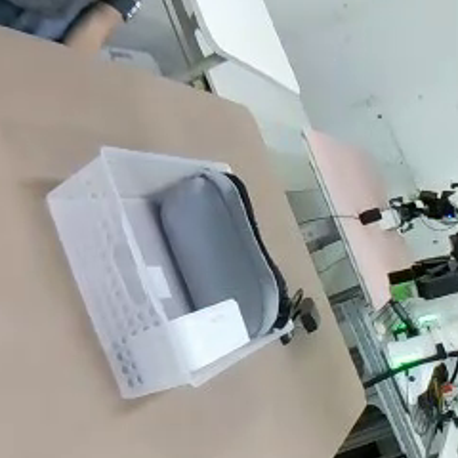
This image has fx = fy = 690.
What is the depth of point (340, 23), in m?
3.26
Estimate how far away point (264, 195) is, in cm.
112.2
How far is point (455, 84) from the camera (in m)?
3.19
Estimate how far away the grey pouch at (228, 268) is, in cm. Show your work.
Actual size ~ 18.6 cm
Edges: (191, 178), (256, 337)
Size in the image = sqrt((256 - 191)**2 + (337 - 178)**2) = 172 px
Distance = focal length * actual size / size in the image = 690 * 18.6 / 172 = 74.6 cm
